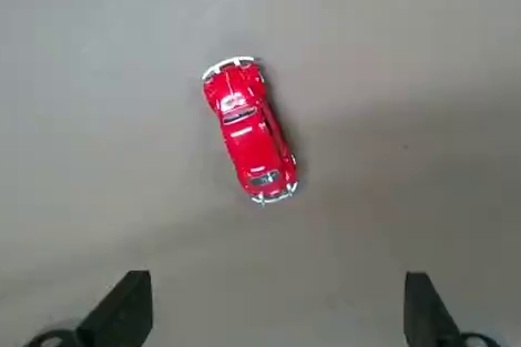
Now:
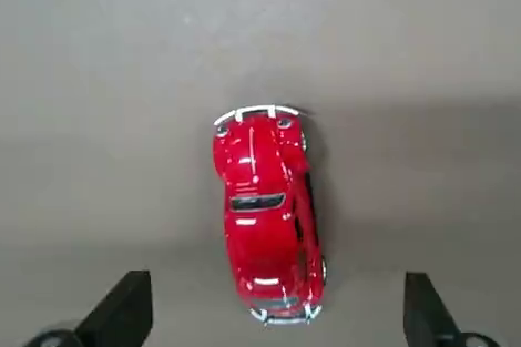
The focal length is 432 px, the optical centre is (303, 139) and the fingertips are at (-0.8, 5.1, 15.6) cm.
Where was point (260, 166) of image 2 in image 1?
[237, 94]
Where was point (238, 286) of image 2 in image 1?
[239, 176]
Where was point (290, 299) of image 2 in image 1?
[275, 176]
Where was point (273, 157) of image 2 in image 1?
[244, 87]
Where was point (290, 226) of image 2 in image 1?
[263, 126]
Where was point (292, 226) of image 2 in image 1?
[265, 128]
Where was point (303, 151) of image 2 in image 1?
[262, 83]
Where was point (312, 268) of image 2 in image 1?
[284, 155]
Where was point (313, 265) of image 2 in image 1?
[284, 153]
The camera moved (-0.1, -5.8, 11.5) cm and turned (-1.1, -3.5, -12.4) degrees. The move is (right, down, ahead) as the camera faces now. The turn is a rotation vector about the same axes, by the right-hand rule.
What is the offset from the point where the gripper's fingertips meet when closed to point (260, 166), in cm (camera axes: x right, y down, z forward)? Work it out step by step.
In image 1: (237, 94)
Lens distortion: small
With the camera's turn undone = (237, 94) rotated by (1.1, 3.5, 12.4) degrees = (275, 76)
Shift in y = 76 - 166 = -90 px
Pixels from centre = 76 - 139 = -63 px
Depth = (focal length · move down - pixels from centre · move ahead) / shift = (432 · (-5.8) - (-63) · 11.5) / (-90) = (-2505.6 - (-724.5)) / (-90) = -1781.1 / (-90) = 19.8 cm
Right of the camera = (x - centre x) · depth / focal length = (260 - 303) · 19.8 / 432 = -2.0 cm
Down from the camera = (y - centre y) · depth / focal length = (166 - 139) · 19.8 / 432 = 1.2 cm
From the fingertips = (right, down, depth) - fingertips = (-2.0, 1.2, 19.8) - (-0.8, 5.1, 15.6) = (-1.2, -3.9, 4.2) cm
Would the fingertips close on that exact spot? no
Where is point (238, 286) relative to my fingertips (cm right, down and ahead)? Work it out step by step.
In image 1: (239, 176)
Lens distortion: small
With the camera's turn undone = (239, 176) rotated by (1.1, 3.5, 12.4) degrees = (260, 156)
Shift in y = 156 - 286 = -130 px
Pixels from centre = 156 - 139 = 17 px
Depth = (focal length · move down - pixels from centre · move ahead) / shift = (432 · (-5.8) - 17 · 11.5) / (-130) = (-2505.6 - 195.5) / (-130) = -2701.1 / (-130) = 20.8 cm
Right of the camera = (x - centre x) · depth / focal length = (238 - 303) · 20.8 / 432 = -3.1 cm
Down from the camera = (y - centre y) · depth / focal length = (286 - 139) · 20.8 / 432 = 7.1 cm
From the fingertips = (right, down, depth) - fingertips = (-3.1, 7.1, 20.8) - (-0.8, 5.1, 15.6) = (-2.3, 2.0, 5.2) cm
Would the fingertips close on that exact spot? no
